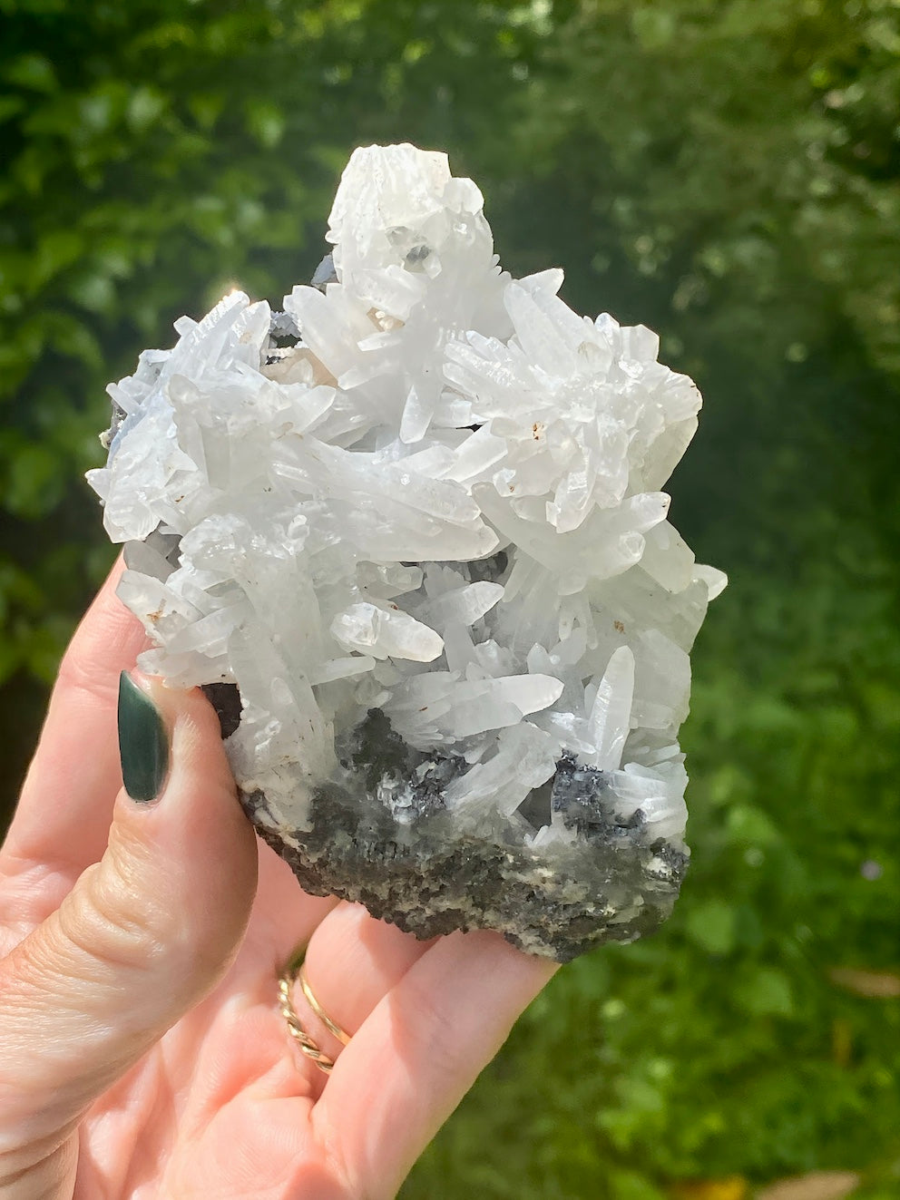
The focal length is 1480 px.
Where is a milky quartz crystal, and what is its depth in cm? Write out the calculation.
Position in the image: (425, 571)
Opposite edges: (341, 181), (557, 955)
Apparent span = √((557 - 341)² + (955 - 181)²) = 804 px
True span ≈ 9.1 cm
Distance = focal length · true span / apparent span = 1480 · 9.1 / 804 = 16.8 cm
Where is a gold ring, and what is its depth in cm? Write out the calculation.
Position in the image: (313, 1005)
Opposite edges: (288, 962), (329, 1074)
Apparent span = √((329 - 288)² + (1074 - 962)²) = 119 px
True span ≈ 1.8 cm
Distance = focal length · true span / apparent span = 1480 · 1.8 / 119 = 22.4 cm
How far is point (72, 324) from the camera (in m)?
0.27
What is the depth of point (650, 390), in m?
0.17
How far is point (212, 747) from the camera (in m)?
0.17
